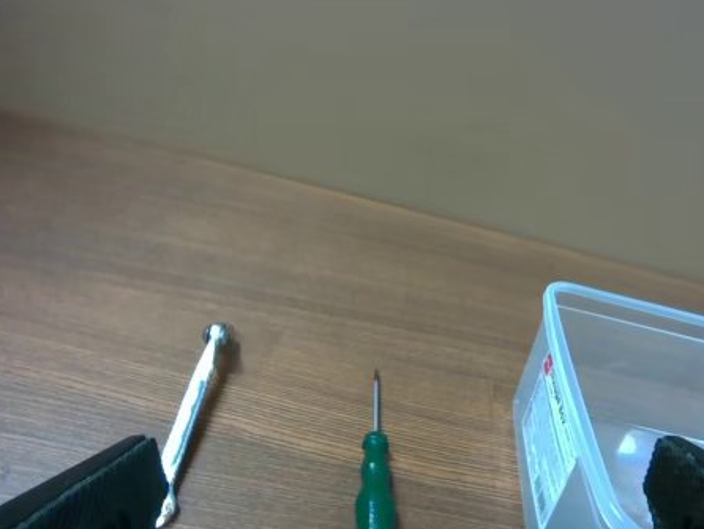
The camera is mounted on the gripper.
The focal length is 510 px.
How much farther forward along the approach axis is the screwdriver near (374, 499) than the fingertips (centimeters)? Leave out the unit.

11.5

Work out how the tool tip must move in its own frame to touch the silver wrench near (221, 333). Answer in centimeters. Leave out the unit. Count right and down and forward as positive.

-12.4, 10.8, 21.5

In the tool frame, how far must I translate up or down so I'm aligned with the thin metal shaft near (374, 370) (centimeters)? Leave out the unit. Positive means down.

14.7

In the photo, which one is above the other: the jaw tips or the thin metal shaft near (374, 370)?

The thin metal shaft near (374, 370)

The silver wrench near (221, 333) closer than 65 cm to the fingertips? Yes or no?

Yes

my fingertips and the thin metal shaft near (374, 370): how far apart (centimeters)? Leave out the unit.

27.4

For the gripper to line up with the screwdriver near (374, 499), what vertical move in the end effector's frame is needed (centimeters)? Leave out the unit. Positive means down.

14.5

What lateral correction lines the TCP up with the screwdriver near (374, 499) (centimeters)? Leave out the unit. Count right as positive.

-1.8

